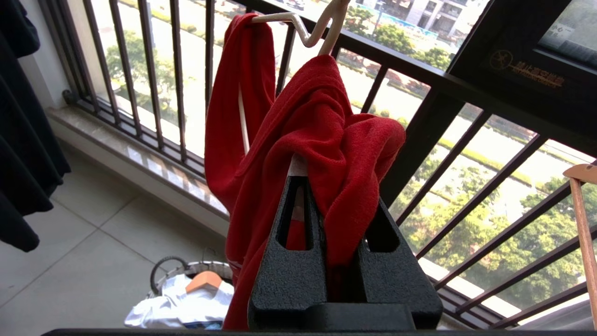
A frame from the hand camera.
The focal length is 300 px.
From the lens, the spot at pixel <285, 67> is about 81.5 cm away.
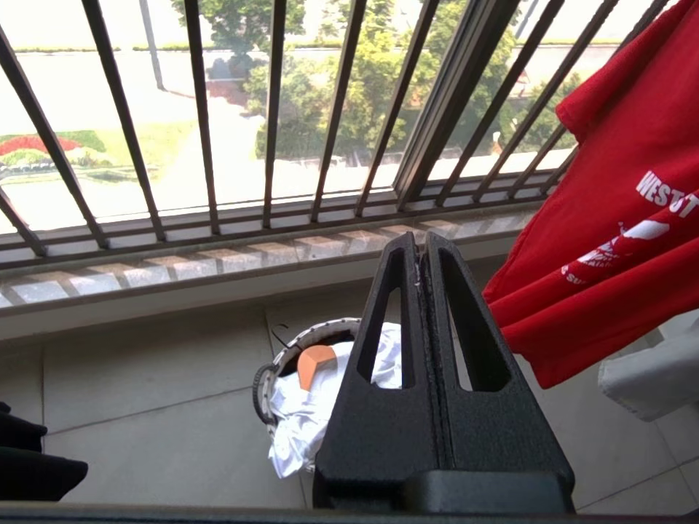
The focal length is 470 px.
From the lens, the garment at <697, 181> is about 50.5 cm away.
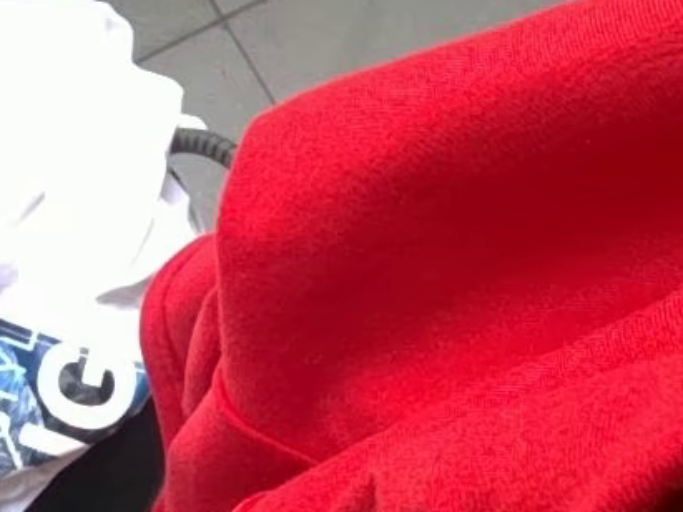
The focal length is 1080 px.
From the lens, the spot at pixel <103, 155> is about 52.2 cm away.
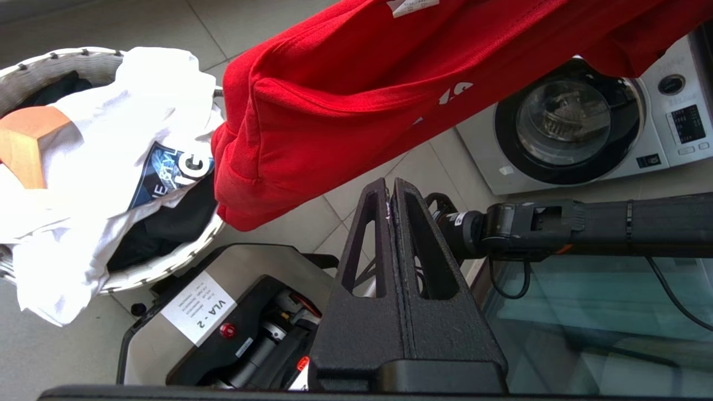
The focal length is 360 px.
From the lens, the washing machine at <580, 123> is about 139.8 cm away.
